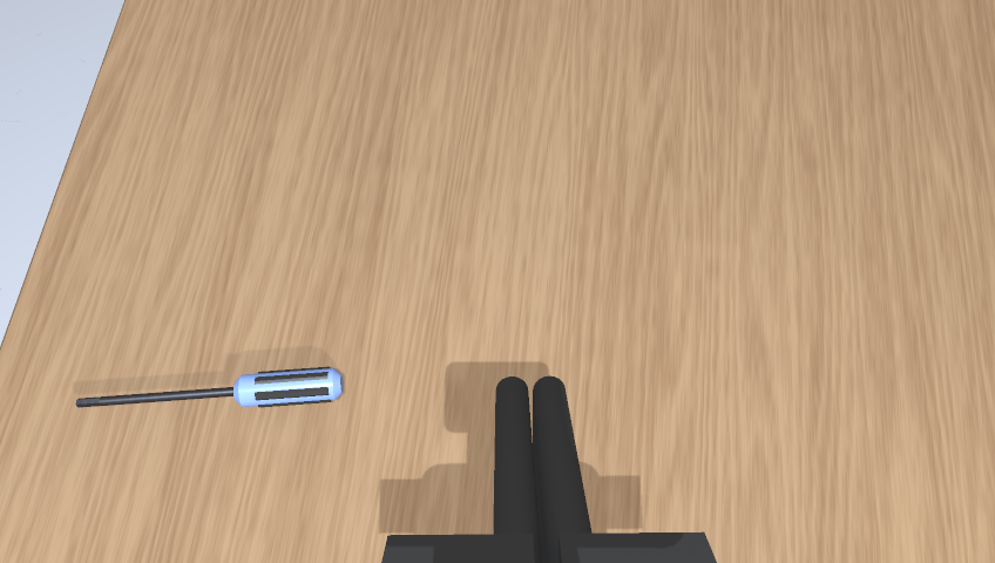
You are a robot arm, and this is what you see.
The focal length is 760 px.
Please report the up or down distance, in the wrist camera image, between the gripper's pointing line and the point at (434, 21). Up by 2.9 inches
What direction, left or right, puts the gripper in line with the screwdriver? Left
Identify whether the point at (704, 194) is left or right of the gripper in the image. Right
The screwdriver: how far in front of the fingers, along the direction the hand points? 7.4 inches
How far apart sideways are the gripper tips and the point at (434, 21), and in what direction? Left by 1.7 inches
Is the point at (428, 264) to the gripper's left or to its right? Left
